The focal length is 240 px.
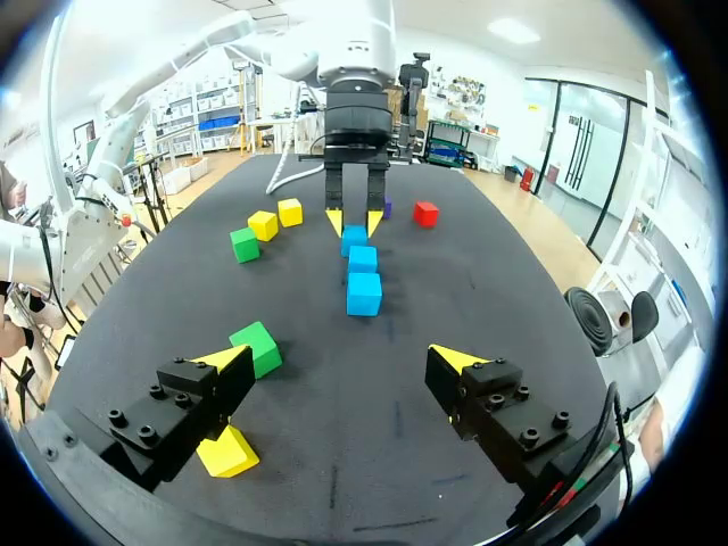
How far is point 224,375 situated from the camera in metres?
0.072

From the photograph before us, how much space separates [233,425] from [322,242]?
0.811 ft

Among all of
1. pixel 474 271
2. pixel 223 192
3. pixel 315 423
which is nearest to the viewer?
pixel 315 423

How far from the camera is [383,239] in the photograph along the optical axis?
1.118 ft

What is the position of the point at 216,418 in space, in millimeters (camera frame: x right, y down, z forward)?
(-45, 53, 61)

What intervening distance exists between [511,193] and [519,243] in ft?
11.797

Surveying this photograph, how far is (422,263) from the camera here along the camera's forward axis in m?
0.305

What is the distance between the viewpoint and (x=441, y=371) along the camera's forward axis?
85mm

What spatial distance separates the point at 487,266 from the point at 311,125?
3.455 metres

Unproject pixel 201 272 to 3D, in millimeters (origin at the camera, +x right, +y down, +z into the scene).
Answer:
(-182, 10, 261)

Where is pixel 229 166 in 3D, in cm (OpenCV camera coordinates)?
(-174.9, -144.1, 302.7)

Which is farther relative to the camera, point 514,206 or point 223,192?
point 514,206

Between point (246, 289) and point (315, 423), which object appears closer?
point (315, 423)

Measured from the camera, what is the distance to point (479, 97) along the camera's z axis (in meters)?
3.275

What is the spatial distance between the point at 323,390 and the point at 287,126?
3.326 m

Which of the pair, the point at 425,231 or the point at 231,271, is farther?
the point at 425,231

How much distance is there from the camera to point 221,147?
148.65 inches

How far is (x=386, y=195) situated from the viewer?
467 millimetres

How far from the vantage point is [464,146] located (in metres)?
3.610

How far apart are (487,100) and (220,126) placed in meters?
5.139

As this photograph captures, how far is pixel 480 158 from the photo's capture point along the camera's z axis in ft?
12.165

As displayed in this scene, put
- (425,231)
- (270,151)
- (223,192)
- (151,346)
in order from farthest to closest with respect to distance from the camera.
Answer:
(270,151) → (223,192) → (425,231) → (151,346)

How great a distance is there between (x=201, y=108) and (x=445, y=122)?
4550 millimetres
